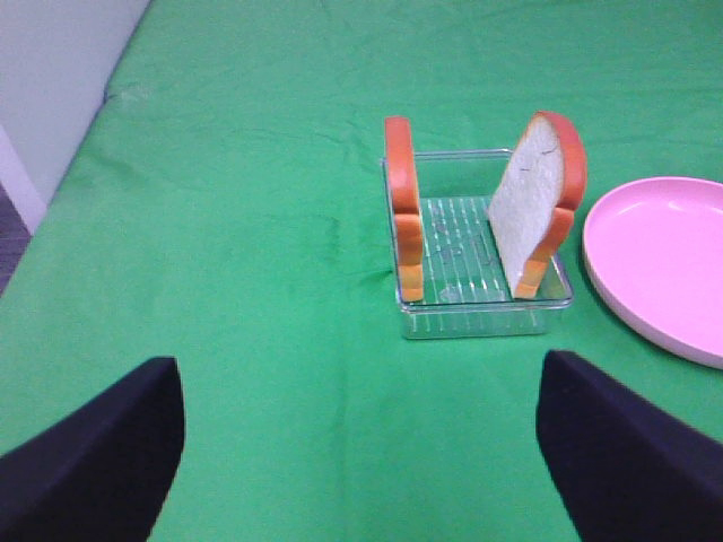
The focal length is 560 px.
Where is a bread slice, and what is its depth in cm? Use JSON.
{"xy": [538, 197], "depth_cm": 43.6}
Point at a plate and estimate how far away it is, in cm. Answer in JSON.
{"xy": [653, 230], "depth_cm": 52.7}
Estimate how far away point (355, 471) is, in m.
0.38
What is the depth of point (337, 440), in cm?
39.1
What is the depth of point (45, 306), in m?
0.47
